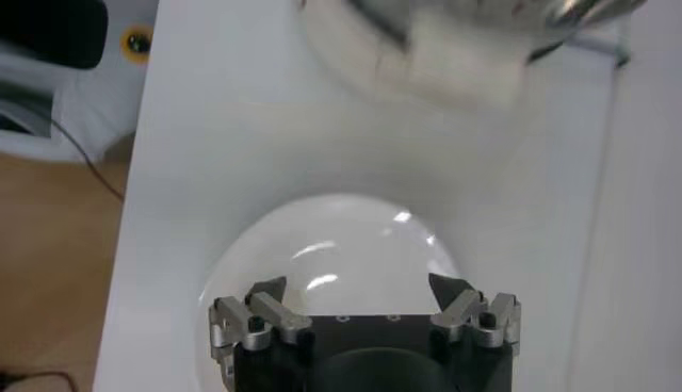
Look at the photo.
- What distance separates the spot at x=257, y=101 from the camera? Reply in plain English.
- It's roughly 0.391 metres from the lens.
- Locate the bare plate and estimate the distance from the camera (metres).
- x=341, y=240, 0.407 metres
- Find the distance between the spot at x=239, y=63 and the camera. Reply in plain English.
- 0.386 metres.
